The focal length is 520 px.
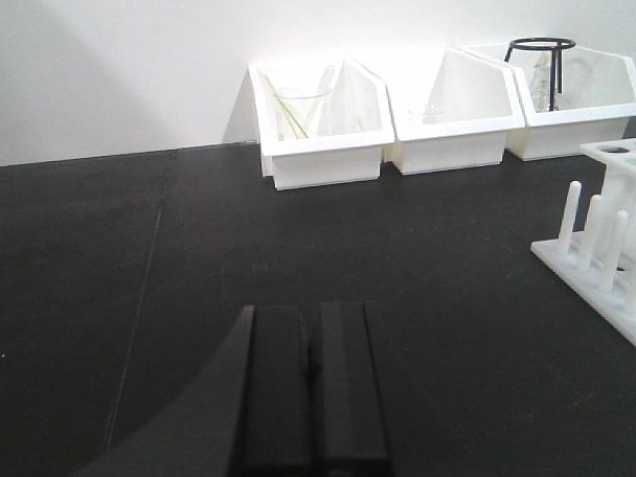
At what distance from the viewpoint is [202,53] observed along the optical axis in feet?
2.42

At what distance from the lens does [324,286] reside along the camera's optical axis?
0.45 m

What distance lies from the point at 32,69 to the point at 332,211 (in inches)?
18.94

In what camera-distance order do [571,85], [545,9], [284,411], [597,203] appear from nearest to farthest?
[284,411] → [597,203] → [571,85] → [545,9]

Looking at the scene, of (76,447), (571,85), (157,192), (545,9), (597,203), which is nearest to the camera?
(76,447)

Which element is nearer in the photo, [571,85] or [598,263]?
[598,263]

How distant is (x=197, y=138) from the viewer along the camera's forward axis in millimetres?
799

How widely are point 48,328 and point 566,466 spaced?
1.231ft

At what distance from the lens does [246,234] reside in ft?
1.77

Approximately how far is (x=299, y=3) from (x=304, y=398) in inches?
29.01

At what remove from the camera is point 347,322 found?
0.342ft

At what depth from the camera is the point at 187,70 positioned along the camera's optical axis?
74.5 centimetres

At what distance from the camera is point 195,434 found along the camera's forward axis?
71 millimetres

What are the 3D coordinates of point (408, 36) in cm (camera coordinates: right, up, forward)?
(13.7, 30.7, 77.6)

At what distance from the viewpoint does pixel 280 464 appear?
0.07m

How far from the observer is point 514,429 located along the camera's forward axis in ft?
1.03

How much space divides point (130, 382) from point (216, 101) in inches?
20.34

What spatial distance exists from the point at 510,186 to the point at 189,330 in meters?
0.40

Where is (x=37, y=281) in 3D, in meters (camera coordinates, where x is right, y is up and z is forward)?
(-0.260, -0.040, 0.479)

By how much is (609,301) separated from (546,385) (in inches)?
4.06

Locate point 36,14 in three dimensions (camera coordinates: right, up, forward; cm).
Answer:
(-37.7, 30.1, 67.5)

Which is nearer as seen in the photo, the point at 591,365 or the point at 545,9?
the point at 591,365

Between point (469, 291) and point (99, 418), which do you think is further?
point (469, 291)
